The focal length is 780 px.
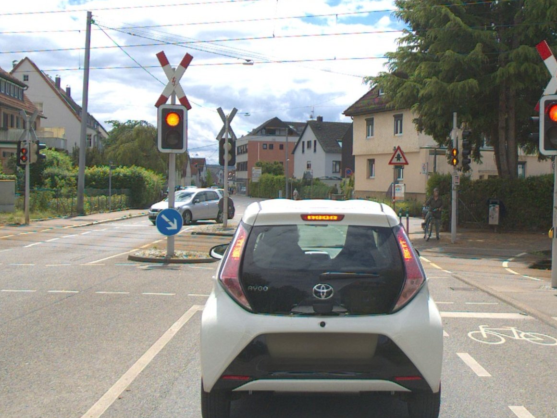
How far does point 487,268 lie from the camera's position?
18.1m

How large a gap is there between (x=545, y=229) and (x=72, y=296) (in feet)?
65.1

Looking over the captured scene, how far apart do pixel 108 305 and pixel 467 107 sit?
17899mm

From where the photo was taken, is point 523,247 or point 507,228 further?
point 507,228

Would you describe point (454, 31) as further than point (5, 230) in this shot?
No

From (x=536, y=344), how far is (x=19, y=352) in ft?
17.1

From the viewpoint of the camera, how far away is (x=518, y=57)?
24.3 m

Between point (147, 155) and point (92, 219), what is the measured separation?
3668 centimetres

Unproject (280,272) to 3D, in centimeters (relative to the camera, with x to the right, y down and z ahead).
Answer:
(1, 39, 499)

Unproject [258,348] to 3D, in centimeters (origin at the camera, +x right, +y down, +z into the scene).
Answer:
(-13, 84, 493)

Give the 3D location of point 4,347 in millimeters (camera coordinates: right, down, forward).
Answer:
(-2651, 1272, 7711)

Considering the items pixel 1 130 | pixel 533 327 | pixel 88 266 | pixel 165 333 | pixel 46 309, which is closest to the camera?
pixel 165 333

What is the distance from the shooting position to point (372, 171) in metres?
56.6

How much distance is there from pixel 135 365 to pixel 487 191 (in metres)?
22.5

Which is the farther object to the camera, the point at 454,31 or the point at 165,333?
the point at 454,31

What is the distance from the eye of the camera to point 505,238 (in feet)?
84.2

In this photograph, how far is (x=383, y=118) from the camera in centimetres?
5427

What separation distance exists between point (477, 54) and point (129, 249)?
1206cm

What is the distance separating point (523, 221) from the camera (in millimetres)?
27347

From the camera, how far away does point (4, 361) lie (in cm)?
715

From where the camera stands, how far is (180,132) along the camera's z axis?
17028 mm

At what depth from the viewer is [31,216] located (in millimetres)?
33690

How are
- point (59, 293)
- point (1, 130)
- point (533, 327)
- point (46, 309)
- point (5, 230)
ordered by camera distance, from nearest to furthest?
point (533, 327)
point (46, 309)
point (59, 293)
point (5, 230)
point (1, 130)
